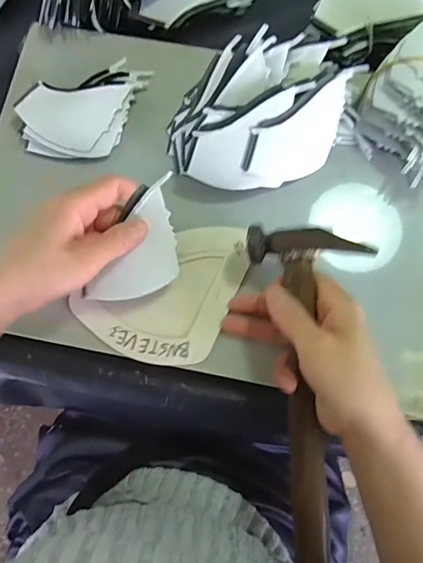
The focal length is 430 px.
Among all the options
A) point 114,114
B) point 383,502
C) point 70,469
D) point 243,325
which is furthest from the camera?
point 70,469

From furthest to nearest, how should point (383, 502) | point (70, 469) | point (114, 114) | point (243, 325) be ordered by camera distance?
point (70, 469) → point (114, 114) → point (243, 325) → point (383, 502)

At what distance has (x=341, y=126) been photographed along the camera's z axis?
369 mm

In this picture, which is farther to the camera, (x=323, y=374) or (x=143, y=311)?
(x=143, y=311)

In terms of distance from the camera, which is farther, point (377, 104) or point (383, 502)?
point (377, 104)

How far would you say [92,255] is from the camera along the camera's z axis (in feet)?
0.983

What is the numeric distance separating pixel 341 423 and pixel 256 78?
0.262 m

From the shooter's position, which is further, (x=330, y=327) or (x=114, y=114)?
(x=114, y=114)

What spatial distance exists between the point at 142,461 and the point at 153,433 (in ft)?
0.125

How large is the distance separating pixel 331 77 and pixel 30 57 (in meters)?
0.274

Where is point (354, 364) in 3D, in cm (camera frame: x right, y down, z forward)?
(8.8, 5.1, 26.2)

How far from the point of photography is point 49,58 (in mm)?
397

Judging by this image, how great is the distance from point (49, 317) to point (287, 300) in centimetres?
19.2

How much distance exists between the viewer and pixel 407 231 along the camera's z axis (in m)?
0.357

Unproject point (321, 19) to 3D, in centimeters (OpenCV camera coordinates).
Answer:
(9.4, -22.6, 36.9)

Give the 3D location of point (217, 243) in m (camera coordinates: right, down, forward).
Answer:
(0.005, -0.032, 0.361)

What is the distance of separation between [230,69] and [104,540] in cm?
33.2

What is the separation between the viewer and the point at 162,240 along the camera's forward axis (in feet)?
1.072

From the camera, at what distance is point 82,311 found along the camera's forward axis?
34.5cm

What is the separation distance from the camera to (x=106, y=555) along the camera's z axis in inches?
8.40

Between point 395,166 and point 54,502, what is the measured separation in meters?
0.426

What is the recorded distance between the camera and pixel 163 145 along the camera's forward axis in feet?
1.229

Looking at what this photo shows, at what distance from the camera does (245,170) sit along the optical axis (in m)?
0.342
